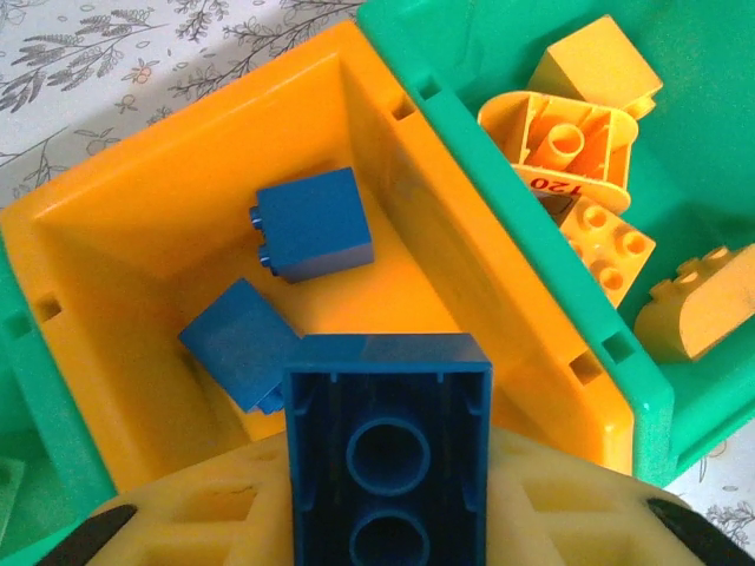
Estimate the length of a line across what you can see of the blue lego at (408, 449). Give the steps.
Physical size ≈ 3.1 cm
Endpoints: (289, 449), (487, 449)
Size in pixels = 487 - 289 = 198 px
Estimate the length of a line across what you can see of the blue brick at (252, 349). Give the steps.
Physical size ≈ 3.1 cm
Endpoints: (218, 381), (284, 321)
Size in pixels = √((284 - 218)² + (381 - 321)²) = 89 px
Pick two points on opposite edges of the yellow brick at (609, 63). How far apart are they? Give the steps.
Physical size ≈ 4.5 cm
Endpoints: (549, 47), (657, 77)
Size in pixels = √((657 - 549)² + (77 - 47)²) = 112 px
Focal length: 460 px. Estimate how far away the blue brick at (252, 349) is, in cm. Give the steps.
Distance = focal length · physical size / size in pixels = 460 · 3.1 / 89 = 16.0 cm
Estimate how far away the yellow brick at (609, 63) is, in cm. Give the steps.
Distance = focal length · physical size / size in pixels = 460 · 4.5 / 112 = 18.5 cm
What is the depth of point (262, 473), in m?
0.073
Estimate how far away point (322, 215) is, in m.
0.173
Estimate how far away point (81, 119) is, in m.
0.219
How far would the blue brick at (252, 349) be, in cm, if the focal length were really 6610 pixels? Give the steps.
Distance = focal length · physical size / size in pixels = 6610 · 3.1 / 89 = 230.2 cm
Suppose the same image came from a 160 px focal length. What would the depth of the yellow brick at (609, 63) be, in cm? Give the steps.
Distance = focal length · physical size / size in pixels = 160 · 4.5 / 112 = 6.4 cm
